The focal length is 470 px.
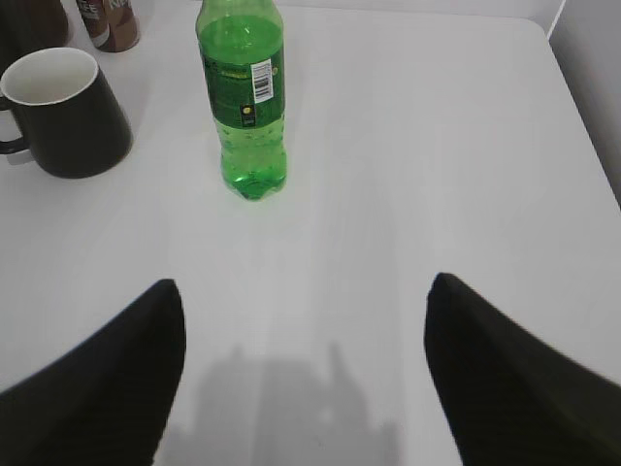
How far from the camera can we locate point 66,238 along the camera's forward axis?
398 millimetres

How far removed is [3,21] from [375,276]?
0.412m

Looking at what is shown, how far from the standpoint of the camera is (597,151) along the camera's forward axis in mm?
529

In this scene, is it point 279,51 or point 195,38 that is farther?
point 195,38

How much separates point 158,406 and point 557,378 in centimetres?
7.8

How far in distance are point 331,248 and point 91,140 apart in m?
0.223

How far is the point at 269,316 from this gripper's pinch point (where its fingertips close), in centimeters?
24.8

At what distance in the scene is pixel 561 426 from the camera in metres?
0.062

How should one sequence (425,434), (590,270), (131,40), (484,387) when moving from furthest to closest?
(131,40), (590,270), (425,434), (484,387)

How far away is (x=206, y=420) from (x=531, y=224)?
30.7 cm

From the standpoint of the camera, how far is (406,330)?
14.06 inches

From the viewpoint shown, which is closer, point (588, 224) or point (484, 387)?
point (484, 387)

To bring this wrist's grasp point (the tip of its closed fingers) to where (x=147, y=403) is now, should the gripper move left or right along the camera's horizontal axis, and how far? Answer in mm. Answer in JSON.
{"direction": "left", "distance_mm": 32}

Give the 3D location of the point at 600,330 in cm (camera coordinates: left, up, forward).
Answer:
(-21.6, -8.7, 36.2)

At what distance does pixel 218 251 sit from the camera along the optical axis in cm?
39.3

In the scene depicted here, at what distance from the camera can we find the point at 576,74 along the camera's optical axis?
1.914 feet

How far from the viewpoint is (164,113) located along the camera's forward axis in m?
0.489

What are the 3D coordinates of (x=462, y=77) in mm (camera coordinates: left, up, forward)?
(-167, 155, 536)

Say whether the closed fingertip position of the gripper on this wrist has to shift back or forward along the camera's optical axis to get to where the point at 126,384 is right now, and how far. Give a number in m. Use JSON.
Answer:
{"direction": "back", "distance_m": 0.034}

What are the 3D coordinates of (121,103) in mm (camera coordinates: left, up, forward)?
(198, 116, 496)

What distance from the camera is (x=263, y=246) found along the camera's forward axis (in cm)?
39.8

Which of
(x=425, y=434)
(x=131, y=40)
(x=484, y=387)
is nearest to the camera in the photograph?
(x=484, y=387)

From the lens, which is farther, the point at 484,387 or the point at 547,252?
the point at 547,252

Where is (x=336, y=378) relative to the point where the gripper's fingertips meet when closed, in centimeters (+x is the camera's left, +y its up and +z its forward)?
(-1.8, -8.9, 21.4)

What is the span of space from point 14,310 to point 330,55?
403 millimetres

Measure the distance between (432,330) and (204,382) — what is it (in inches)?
10.04

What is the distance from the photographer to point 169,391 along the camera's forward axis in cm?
10.9
